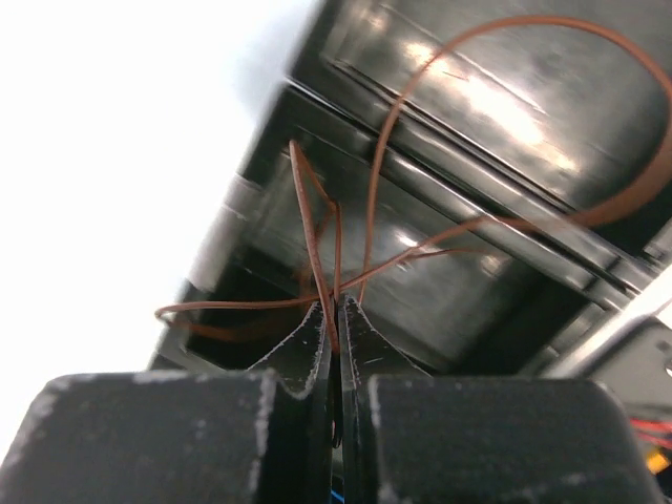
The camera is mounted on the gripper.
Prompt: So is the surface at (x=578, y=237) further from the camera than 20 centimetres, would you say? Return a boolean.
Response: False

